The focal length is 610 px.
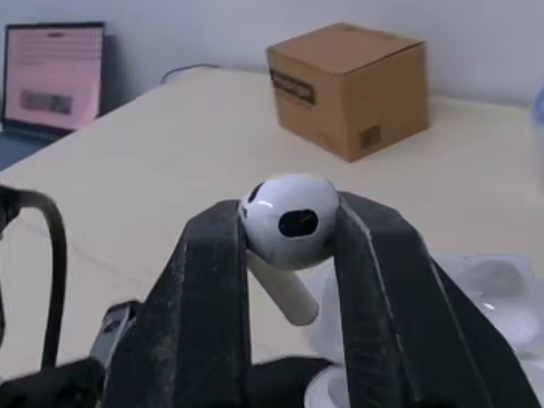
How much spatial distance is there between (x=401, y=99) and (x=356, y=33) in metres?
0.109

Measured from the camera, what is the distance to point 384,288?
2.82 inches

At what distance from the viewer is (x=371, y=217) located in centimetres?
8.6

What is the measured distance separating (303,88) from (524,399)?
2.025 ft

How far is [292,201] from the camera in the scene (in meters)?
0.095

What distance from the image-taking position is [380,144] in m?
0.647

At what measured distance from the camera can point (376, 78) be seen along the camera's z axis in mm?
618

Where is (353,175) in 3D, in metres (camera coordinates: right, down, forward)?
(0.082, -0.030, 0.618)

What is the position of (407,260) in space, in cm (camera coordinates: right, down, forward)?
(1.6, 0.7, 7.5)

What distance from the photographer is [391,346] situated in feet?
0.219

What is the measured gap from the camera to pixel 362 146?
0.638 metres

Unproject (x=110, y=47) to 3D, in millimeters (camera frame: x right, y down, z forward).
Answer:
(-312, -303, 1130)

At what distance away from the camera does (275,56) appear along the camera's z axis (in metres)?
0.695

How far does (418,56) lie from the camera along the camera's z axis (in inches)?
24.79

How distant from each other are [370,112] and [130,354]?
0.585m
